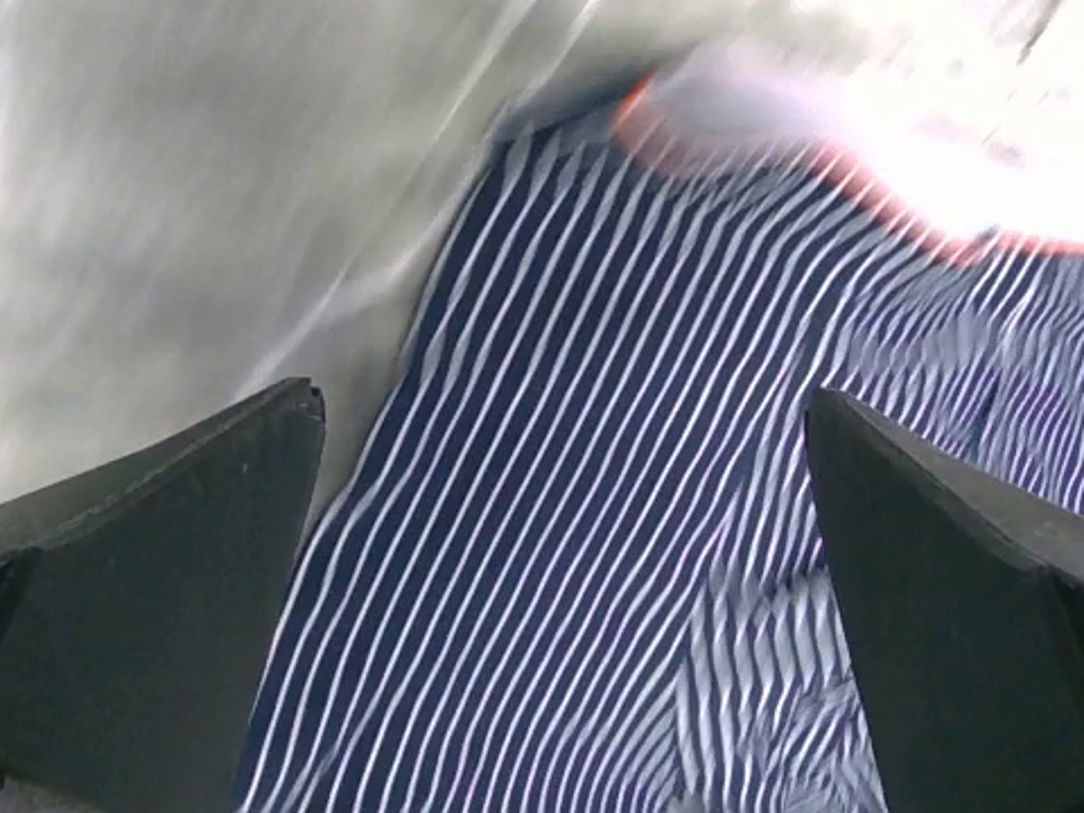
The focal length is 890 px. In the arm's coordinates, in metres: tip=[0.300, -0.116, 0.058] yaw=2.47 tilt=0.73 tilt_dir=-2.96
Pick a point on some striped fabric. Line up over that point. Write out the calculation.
Striped fabric: at (563, 626)
Where the gripper would land: (457, 313)
Offset right in the image ≈ 0.025 m
Offset up in the image ≈ -0.095 m
Image right, in the arm's axes = (cos(yaw), sin(yaw)) = (cos(2.47), sin(2.47)) = (-0.783, 0.622)
Image up, in the arm's axes = (-sin(yaw), cos(yaw)) = (-0.622, -0.783)
Move = offset right × image right + offset up × image up = 0.025 × (-0.783, 0.622) + (-0.095) × (-0.622, -0.783) = (0.040, 0.090) m
New position = tip + move = (0.300, -0.116) + (0.040, 0.090) = (0.340, -0.026) m
Distance to move = √(0.040² + 0.090²) = 0.098 m
Lined up before the move (within 0.02 m)? 0.098 ≥ 0.02, so no
